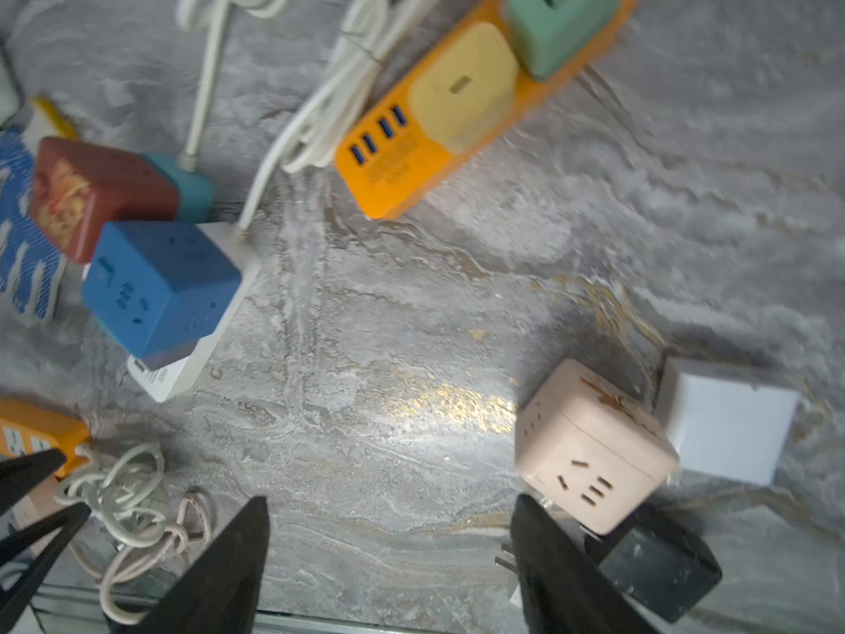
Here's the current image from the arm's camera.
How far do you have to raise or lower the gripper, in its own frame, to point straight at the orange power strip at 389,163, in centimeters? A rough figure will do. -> up: 7 centimeters
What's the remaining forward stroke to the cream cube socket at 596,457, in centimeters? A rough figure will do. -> 7 centimeters
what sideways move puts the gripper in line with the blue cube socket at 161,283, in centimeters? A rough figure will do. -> left: 14 centimeters
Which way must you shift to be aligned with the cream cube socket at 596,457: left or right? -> right
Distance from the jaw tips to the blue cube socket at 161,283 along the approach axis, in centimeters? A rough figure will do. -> 13 centimeters
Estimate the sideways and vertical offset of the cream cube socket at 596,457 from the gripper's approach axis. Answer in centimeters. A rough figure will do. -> right: 10 centimeters / down: 5 centimeters
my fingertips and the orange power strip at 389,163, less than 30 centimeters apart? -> yes
